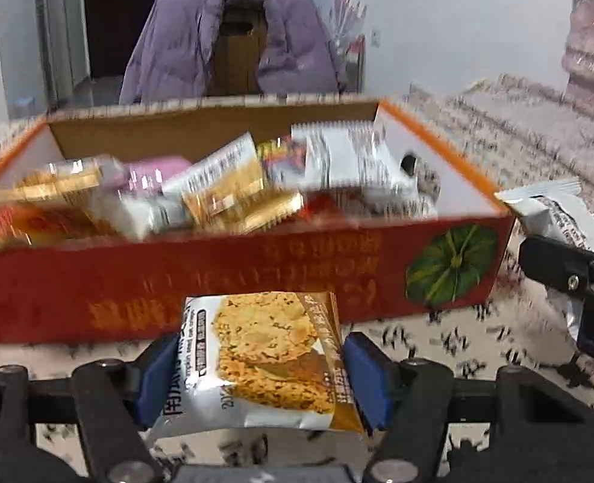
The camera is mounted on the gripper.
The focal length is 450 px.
From the viewpoint of this photo, point (x=523, y=345) is 24.0 cm away.
The z-distance from the camera to point (x=175, y=61) is 108.3 cm.
Comparing point (x=97, y=58) with point (x=403, y=146), the nearer to the camera is point (x=403, y=146).
From where the picture was taken, point (x=314, y=347) is about 14.3 cm away.
The range from the camera to point (x=35, y=263) is 18.9 cm.
In this image, the depth of point (x=206, y=42) is roughly 107.6 cm.
Between point (x=97, y=58) and point (x=35, y=263), the distance is 473.7 cm.
